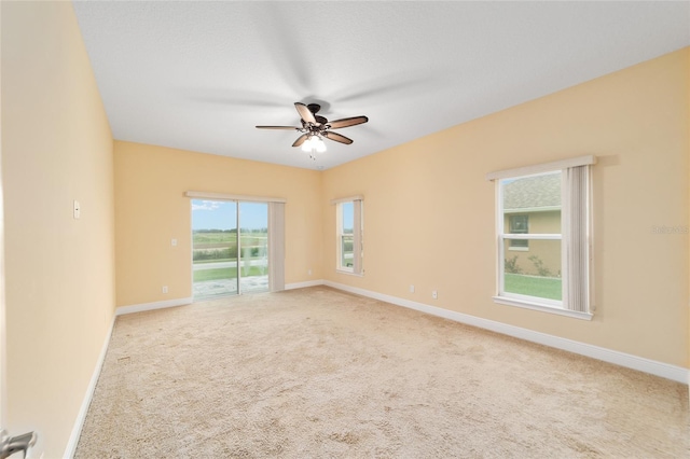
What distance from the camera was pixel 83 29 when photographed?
2012mm

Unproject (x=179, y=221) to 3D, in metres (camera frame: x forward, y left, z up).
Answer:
(4.90, 2.88, 0.14)

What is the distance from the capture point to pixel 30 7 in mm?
1175

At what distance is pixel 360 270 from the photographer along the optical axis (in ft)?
18.3

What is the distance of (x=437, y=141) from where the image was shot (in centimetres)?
418

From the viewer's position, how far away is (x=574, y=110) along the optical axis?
288 centimetres

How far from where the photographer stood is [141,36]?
210cm

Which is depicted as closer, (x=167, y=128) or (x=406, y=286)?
(x=167, y=128)

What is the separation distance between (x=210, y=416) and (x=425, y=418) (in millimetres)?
1483

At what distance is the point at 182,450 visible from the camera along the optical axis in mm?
1659

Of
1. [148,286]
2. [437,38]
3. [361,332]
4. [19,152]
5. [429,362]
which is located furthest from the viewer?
[148,286]

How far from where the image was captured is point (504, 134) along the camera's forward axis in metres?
3.43

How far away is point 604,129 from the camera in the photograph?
8.87 ft

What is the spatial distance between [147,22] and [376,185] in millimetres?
3880

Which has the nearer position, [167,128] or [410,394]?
[410,394]

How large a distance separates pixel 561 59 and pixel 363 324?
3495mm

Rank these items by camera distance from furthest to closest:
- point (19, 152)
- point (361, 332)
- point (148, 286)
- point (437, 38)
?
point (148, 286), point (361, 332), point (437, 38), point (19, 152)

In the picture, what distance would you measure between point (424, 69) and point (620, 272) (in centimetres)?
261

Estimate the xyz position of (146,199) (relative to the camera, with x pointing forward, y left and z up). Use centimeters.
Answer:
(459, 324, 48)

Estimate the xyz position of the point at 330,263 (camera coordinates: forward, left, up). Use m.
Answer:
(6.44, 0.33, -0.78)

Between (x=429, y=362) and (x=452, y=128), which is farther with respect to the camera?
(x=452, y=128)

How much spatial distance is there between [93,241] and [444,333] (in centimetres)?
379

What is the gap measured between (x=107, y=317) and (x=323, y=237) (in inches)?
163
